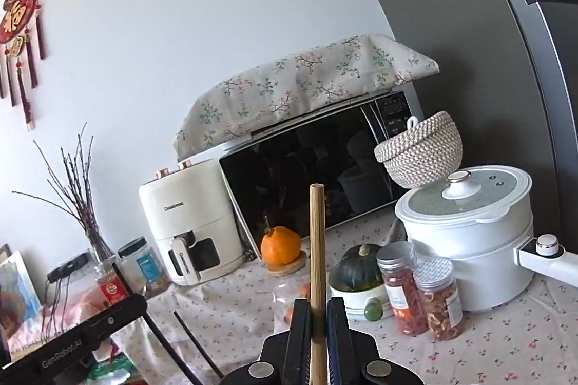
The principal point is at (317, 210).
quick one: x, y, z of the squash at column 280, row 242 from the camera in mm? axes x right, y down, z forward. (-76, 28, 584)
